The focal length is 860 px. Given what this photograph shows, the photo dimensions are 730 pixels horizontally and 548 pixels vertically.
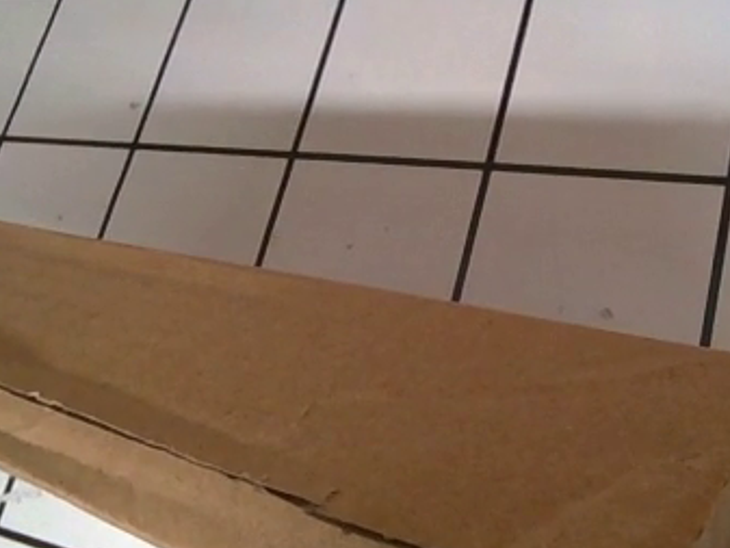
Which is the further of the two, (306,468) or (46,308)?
(46,308)

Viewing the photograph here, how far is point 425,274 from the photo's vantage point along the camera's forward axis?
0.359m

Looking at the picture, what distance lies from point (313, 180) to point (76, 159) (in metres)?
0.151

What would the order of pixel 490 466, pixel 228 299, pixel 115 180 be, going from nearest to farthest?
1. pixel 490 466
2. pixel 228 299
3. pixel 115 180

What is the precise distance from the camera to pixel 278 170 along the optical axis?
414 mm

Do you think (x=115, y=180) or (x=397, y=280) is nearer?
(x=397, y=280)

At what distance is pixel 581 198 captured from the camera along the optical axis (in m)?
0.342

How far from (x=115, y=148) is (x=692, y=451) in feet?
1.352

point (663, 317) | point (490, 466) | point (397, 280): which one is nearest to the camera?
point (490, 466)

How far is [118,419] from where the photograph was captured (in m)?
0.141

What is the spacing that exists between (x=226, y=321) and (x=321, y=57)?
0.293 meters

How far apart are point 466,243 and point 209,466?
0.242m

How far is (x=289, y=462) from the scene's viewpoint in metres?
0.120

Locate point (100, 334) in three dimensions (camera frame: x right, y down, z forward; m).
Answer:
(-0.050, 0.012, 0.166)

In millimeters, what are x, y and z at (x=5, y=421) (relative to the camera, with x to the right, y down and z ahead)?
(-71, 29, 174)

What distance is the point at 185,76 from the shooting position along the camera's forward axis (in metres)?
0.464

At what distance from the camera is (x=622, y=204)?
0.333m

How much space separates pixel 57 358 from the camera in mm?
164

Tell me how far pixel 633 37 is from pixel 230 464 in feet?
0.979

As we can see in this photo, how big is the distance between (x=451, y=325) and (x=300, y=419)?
0.095ft

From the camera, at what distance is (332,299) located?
0.154m

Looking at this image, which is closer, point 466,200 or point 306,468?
point 306,468

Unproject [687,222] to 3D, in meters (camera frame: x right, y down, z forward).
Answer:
(0.123, -0.020, 0.319)
